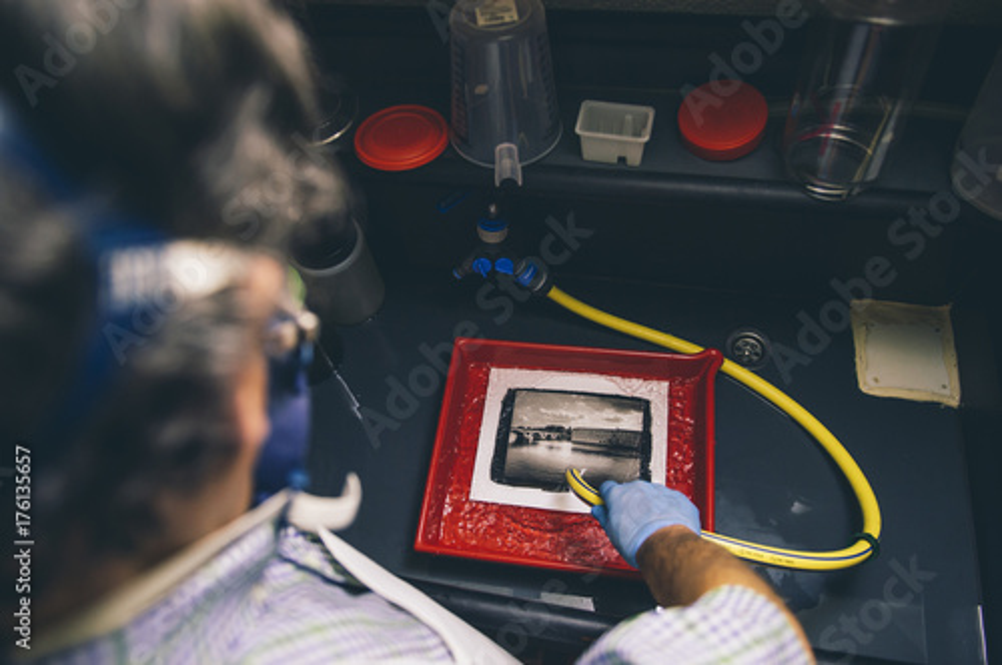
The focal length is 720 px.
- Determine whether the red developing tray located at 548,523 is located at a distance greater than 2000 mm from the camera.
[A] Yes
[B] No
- [B] No
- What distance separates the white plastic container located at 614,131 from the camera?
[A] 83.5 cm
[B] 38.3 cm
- [A] 83.5 cm
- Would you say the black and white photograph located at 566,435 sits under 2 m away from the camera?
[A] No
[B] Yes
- [B] Yes
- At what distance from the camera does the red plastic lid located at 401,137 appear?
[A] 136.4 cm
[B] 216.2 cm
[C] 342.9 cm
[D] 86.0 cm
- [D] 86.0 cm
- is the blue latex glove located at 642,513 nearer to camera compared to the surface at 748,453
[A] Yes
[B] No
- [A] Yes
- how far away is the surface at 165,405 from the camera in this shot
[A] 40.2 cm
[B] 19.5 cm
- [A] 40.2 cm
